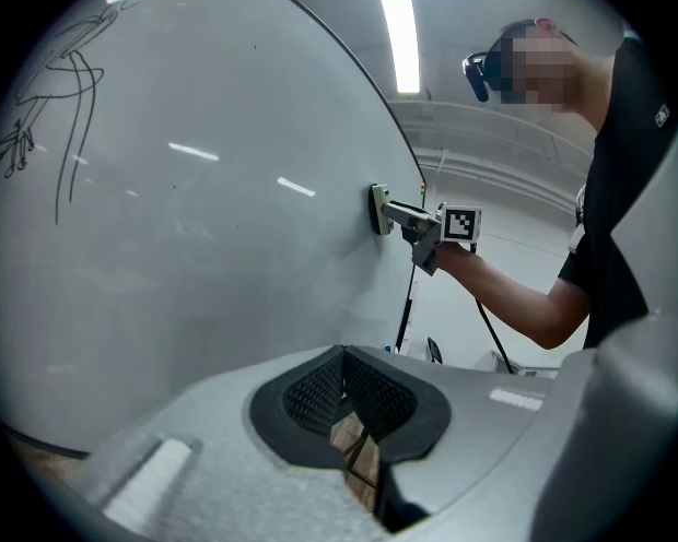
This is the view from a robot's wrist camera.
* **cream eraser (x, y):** (380, 209)
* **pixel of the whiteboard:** (201, 242)
